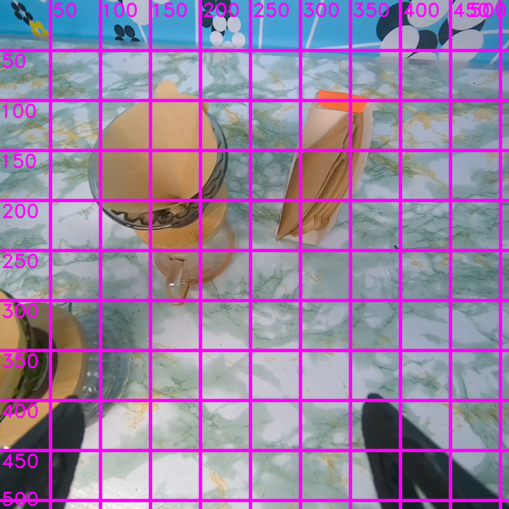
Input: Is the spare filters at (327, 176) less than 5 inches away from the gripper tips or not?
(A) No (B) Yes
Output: A
